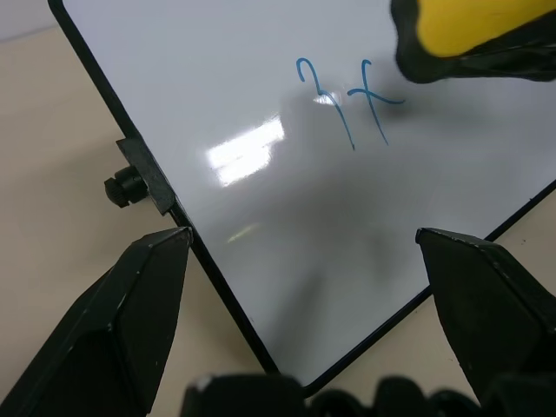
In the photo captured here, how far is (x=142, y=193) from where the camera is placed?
0.437ft

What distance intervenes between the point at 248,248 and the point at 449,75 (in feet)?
0.32

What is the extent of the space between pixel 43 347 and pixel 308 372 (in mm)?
115

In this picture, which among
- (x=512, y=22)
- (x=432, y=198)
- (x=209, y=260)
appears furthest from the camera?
(x=432, y=198)

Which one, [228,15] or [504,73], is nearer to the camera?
[504,73]

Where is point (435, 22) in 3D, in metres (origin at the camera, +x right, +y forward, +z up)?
(0.045, 0.097, 0.054)

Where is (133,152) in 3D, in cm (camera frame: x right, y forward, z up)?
(-5.6, 13.3, 2.3)

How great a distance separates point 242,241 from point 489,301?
0.308ft

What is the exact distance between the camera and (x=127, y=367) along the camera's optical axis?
63 mm

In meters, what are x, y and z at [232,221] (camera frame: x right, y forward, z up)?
(-0.019, 0.144, -0.004)

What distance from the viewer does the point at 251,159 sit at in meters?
0.15

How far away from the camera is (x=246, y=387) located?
0.05 m

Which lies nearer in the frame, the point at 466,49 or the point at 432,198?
the point at 466,49

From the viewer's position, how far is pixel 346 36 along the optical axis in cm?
17.1

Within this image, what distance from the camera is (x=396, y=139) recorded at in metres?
0.17

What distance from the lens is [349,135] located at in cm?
16.6

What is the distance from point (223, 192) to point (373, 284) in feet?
0.27

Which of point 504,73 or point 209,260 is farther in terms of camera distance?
point 209,260

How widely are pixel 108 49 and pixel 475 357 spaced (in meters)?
0.16

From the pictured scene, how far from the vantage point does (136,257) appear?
0.07 m

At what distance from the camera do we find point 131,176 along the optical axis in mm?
131

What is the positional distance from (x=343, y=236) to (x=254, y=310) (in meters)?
0.05

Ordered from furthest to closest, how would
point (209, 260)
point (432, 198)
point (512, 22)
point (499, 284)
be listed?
point (432, 198)
point (209, 260)
point (512, 22)
point (499, 284)
